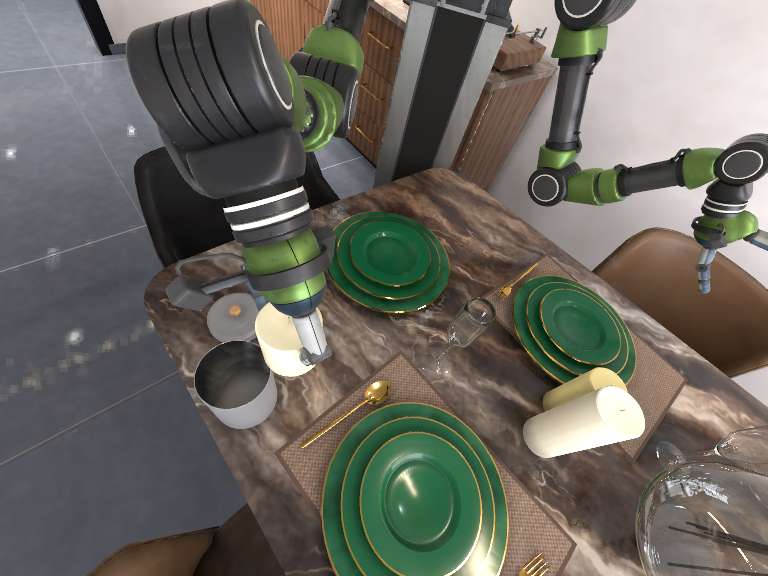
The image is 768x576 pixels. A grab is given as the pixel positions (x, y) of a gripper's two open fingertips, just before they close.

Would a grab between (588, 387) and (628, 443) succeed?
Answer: Yes

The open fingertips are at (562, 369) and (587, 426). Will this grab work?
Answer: No

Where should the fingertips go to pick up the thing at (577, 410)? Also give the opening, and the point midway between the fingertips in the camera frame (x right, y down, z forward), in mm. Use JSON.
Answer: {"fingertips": [[590, 387], [625, 446]], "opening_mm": 90, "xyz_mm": [345, 197, 520]}

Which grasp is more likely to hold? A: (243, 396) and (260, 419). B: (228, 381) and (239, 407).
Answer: A

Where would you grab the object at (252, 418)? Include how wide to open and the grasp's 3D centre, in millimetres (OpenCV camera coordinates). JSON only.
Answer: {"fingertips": [[215, 419], [276, 392]], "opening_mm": 90, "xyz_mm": [-206, 177, 506]}

